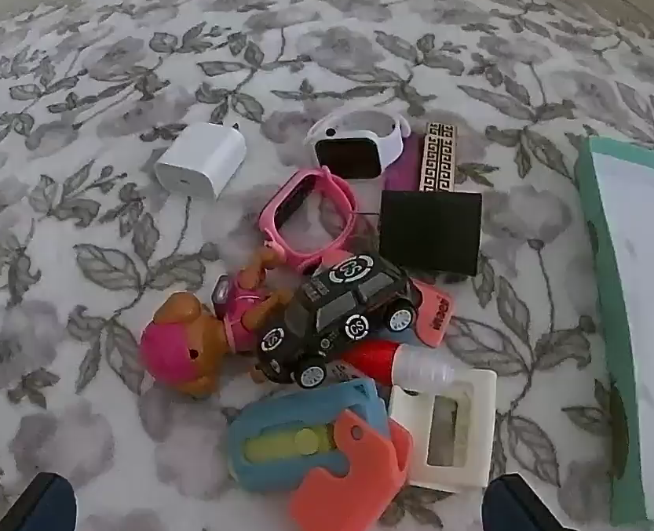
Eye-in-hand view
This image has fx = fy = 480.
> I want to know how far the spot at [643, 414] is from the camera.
Looks like 214 millimetres.
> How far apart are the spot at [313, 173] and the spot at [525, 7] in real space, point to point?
Close to 360 millimetres.
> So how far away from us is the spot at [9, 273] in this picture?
273 millimetres.
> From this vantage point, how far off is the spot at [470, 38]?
Looks like 395 millimetres.
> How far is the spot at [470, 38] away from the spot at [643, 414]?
About 339 millimetres.
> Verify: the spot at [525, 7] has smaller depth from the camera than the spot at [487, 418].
no
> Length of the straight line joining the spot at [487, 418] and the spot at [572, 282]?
118 millimetres or so.
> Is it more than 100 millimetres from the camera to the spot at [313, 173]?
yes
